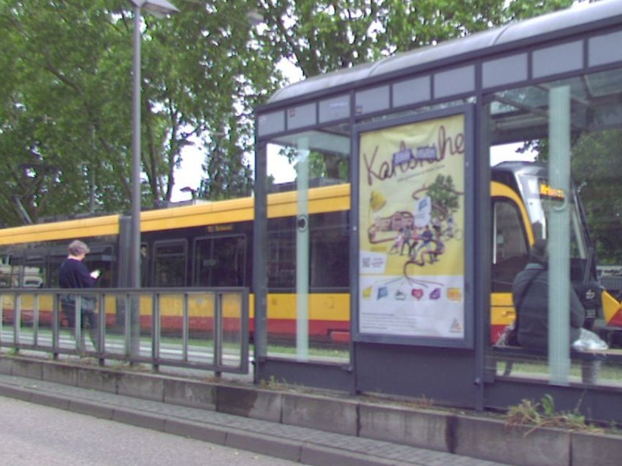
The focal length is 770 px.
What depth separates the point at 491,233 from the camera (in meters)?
5.85

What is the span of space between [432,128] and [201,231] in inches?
513

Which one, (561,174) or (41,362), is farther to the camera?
(41,362)

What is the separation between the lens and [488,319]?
574 centimetres

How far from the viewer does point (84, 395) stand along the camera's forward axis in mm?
9796

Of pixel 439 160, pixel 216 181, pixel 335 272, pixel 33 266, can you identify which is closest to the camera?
pixel 439 160

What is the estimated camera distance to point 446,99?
605 centimetres

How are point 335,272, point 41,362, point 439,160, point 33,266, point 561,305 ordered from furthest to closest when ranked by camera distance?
point 33,266, point 335,272, point 41,362, point 439,160, point 561,305

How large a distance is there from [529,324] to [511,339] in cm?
38

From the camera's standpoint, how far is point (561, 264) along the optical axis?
5263 mm

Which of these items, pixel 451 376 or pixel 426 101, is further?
pixel 426 101

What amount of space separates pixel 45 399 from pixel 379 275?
5205 millimetres

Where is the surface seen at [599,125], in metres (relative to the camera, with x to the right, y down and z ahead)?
(2.72, -0.99, 7.01)

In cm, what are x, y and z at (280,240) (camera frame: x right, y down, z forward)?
(-59, 15, 1659)

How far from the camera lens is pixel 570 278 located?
205 inches

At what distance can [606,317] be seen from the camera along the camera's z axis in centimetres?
1121

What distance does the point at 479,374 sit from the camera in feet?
18.8

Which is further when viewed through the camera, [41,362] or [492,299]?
[41,362]

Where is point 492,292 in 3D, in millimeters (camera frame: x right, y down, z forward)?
(1386, 440, 5725)

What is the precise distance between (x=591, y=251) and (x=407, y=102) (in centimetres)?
210

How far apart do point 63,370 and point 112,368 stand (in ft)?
3.11

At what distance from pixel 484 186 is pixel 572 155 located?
76 centimetres

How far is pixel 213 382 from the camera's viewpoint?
8.10 m
